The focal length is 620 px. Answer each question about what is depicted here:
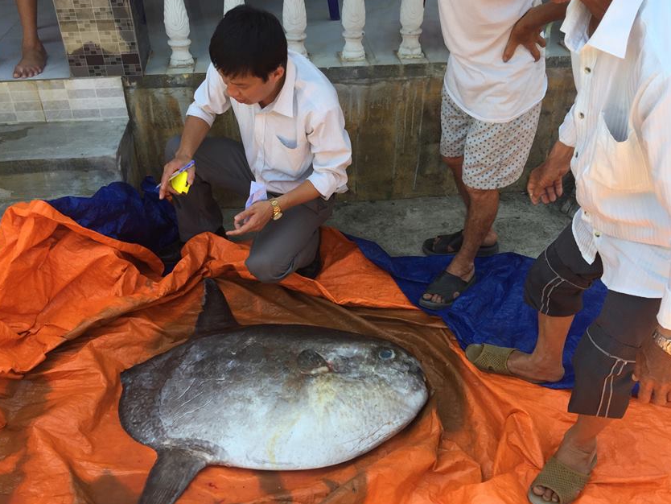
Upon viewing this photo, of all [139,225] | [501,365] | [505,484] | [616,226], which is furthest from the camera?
[139,225]

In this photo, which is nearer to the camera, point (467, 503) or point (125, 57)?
point (467, 503)

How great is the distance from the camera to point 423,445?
7.50 ft

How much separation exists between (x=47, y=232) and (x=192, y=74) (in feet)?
4.18

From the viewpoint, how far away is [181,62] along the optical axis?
3594 mm

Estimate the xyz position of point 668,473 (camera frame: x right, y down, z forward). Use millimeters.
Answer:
(1154, 768, 2162)

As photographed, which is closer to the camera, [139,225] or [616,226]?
[616,226]

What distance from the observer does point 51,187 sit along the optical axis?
3310 millimetres

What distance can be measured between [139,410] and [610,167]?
1892 millimetres

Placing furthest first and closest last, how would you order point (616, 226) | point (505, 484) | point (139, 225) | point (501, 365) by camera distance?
point (139, 225)
point (501, 365)
point (505, 484)
point (616, 226)

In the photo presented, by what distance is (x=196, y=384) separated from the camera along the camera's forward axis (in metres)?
2.42

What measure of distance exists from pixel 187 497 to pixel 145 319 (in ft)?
3.18

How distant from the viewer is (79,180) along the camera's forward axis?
3.33 m

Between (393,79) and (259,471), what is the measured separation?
7.60ft

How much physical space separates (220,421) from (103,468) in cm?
45

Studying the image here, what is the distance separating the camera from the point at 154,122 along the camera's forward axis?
12.0ft

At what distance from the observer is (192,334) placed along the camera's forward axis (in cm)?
285

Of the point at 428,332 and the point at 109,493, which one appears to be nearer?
the point at 109,493

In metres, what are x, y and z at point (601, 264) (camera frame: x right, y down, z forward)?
(0.90, 0.04, 2.12)

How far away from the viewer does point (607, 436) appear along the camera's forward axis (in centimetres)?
236

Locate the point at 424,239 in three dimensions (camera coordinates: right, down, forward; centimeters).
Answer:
(52, -7, 365)

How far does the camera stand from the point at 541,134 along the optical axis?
3844 millimetres

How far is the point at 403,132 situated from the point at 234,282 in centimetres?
140
